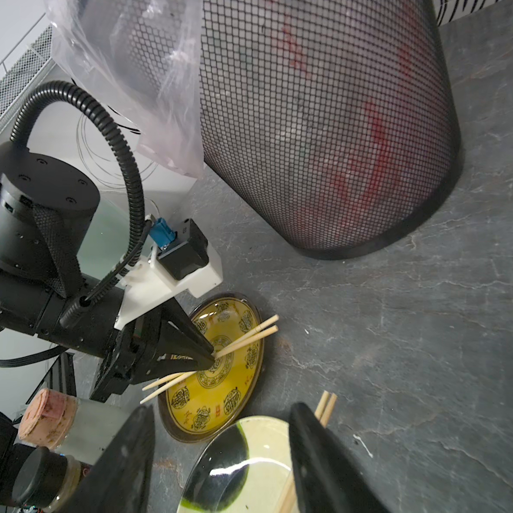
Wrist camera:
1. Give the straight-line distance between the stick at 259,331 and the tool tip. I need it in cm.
approximately 19.4 cm
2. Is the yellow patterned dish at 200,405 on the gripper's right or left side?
left
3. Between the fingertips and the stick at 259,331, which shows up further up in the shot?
the stick at 259,331
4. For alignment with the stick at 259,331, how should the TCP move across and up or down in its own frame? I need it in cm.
right 3.6 cm, down 10.4 cm
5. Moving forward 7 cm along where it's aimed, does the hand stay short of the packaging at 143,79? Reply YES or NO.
YES
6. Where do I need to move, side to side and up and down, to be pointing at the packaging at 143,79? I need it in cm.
left 4.9 cm, up 9.6 cm
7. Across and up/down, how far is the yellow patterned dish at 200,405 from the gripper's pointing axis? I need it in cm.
left 2.2 cm, down 17.6 cm
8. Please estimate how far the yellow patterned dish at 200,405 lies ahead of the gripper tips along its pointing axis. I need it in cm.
approximately 13.8 cm
